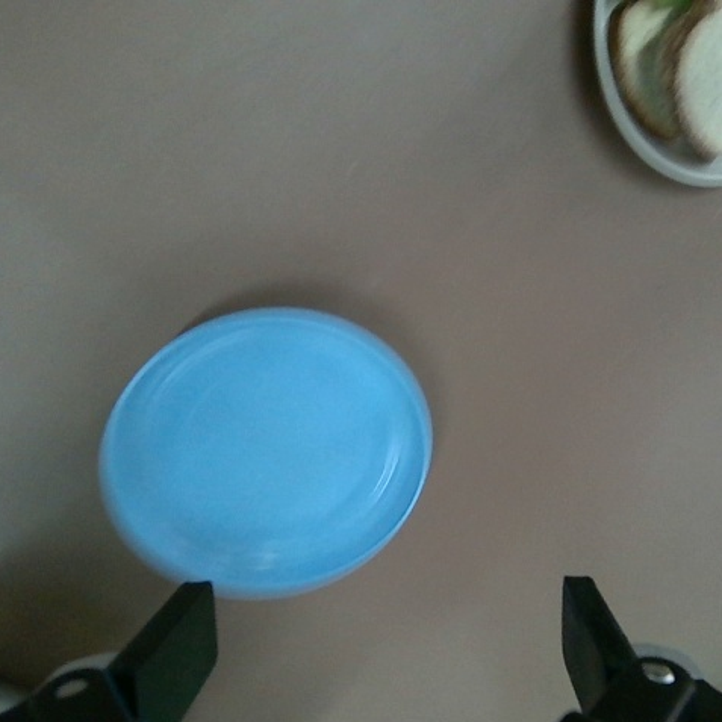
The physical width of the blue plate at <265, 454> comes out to 20.1 cm.
